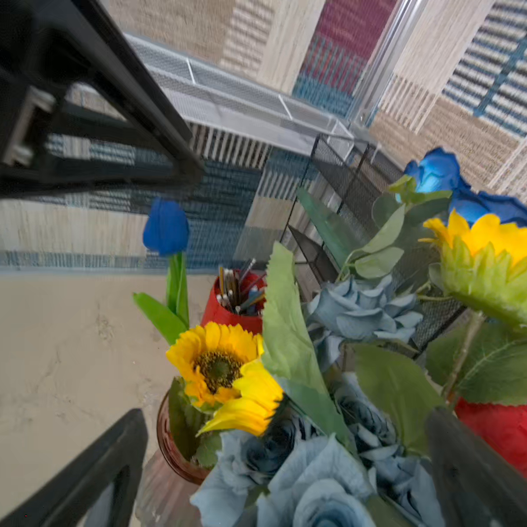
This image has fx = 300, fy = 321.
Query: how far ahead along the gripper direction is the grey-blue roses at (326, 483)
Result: 0.5 inches
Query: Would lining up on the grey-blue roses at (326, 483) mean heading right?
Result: Yes
